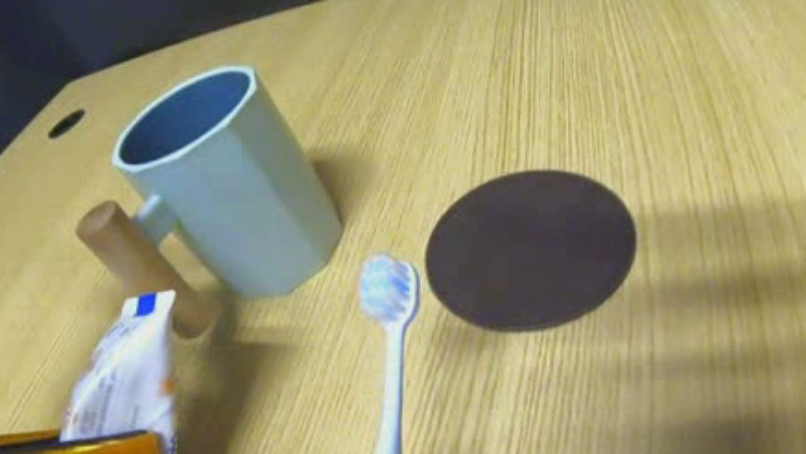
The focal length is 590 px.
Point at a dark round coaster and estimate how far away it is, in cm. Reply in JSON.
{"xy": [535, 242], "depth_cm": 26.7}
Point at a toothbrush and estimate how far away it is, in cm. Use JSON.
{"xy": [388, 279], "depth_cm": 18.7}
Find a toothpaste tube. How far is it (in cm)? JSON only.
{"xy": [126, 386], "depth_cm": 20.6}
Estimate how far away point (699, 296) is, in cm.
21.4
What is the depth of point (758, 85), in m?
0.28
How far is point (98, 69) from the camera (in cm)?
72.7
